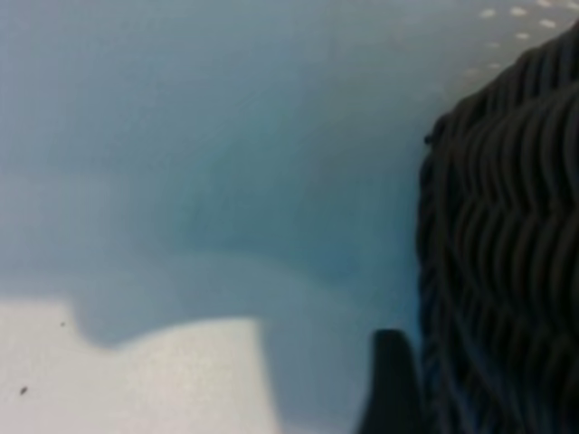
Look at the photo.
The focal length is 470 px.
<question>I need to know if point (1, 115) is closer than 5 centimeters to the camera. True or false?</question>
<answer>false</answer>
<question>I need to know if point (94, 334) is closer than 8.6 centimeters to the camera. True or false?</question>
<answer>false</answer>
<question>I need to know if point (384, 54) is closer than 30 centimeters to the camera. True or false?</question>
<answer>true</answer>
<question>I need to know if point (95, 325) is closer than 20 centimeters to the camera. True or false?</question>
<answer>true</answer>
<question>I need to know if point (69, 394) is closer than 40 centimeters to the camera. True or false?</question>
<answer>true</answer>
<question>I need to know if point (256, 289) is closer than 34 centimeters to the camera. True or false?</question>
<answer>true</answer>
